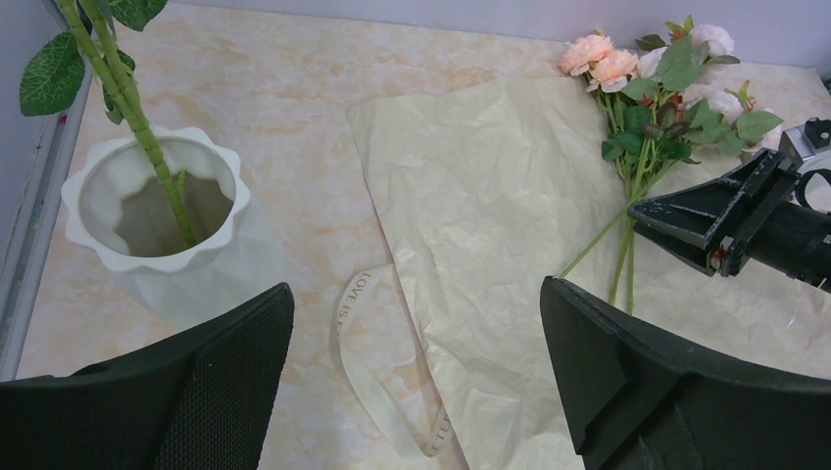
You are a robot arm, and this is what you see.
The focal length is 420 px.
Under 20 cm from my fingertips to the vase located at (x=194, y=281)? Yes.
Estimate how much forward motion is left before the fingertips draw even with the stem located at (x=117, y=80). 6.5 cm.
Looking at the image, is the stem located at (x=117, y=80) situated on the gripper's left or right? Left.
